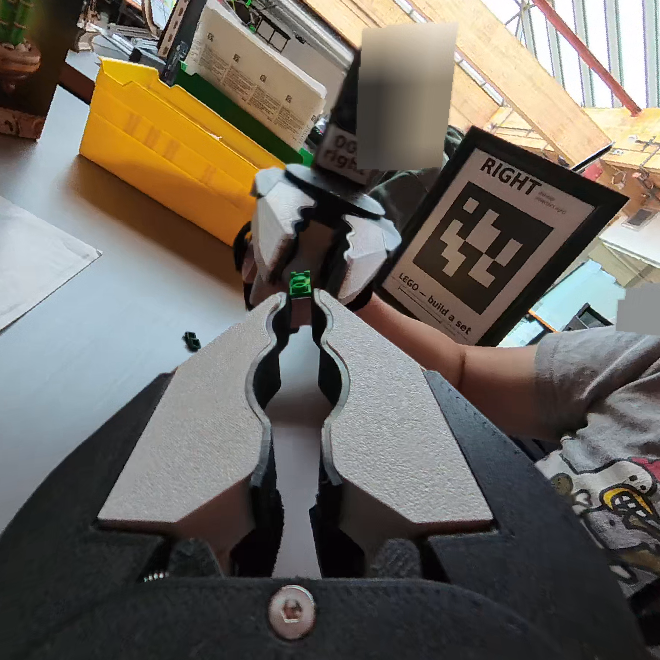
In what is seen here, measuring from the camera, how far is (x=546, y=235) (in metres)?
0.58

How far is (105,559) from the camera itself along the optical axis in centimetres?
5.7

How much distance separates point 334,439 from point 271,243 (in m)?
0.12

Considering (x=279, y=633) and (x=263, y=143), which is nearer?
(x=279, y=633)

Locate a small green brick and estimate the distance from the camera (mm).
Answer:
(300, 284), 142 mm

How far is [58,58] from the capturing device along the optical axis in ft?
1.20

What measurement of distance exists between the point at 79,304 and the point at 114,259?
0.264 feet

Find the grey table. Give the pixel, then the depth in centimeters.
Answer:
(33, 371), 20.0 centimeters

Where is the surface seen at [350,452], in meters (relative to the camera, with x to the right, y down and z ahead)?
(0.004, 0.023, 0.076)

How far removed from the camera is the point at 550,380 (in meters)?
0.40

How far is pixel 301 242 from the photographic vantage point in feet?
0.87

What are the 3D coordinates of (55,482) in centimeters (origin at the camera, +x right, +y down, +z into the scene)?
(-4.9, 2.7, 6.8)

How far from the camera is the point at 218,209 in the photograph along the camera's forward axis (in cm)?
48.4

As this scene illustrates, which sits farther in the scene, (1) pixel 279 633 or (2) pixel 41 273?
(2) pixel 41 273

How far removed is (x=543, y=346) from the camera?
1.395 ft

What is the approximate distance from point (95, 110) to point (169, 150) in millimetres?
82

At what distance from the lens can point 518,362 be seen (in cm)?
42.5

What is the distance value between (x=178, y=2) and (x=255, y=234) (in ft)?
3.60
